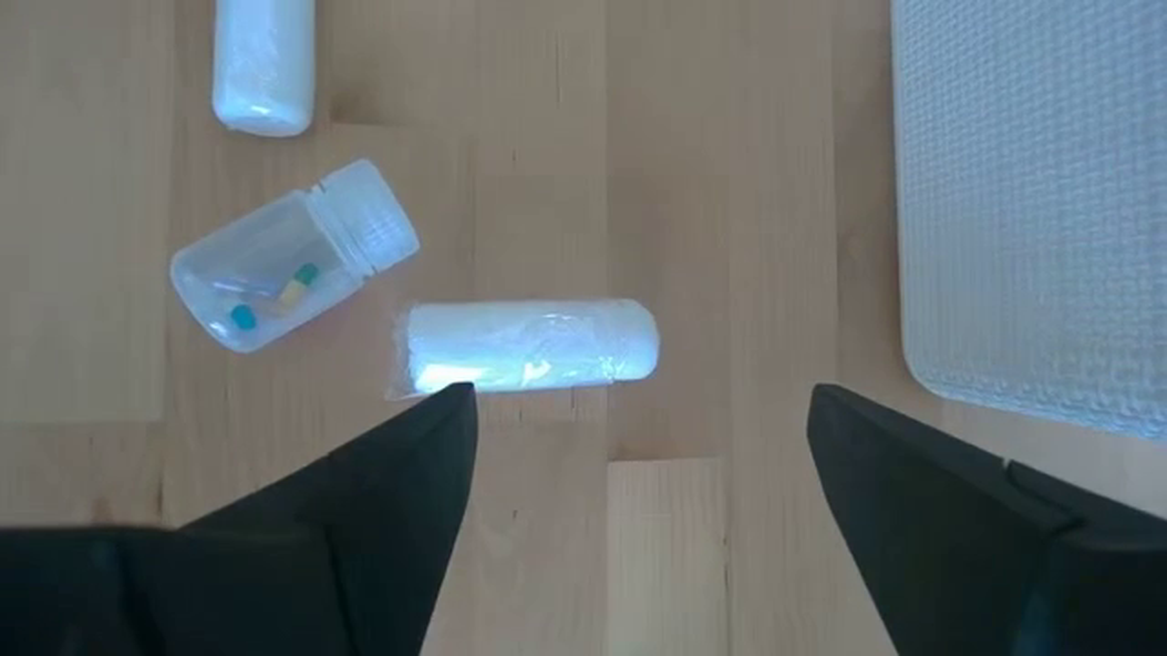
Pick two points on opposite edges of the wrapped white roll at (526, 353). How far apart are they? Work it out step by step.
True span ≈ 2.8 cm
Edge pixels: (524, 300), (528, 390)
Span in pixels = sqrt((528 - 524)^2 + (390 - 300)^2) = 90 px
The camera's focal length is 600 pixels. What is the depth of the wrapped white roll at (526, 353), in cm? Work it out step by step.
Distance from the camera = focal length * true span / span in pixels = 600 * 2.8 / 90 = 18.7 cm
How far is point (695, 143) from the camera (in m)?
0.222
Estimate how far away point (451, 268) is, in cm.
19.9
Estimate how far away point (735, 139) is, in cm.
22.6
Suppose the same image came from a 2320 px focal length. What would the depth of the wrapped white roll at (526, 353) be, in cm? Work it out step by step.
Distance from the camera = focal length * true span / span in pixels = 2320 * 2.8 / 90 = 72.2 cm
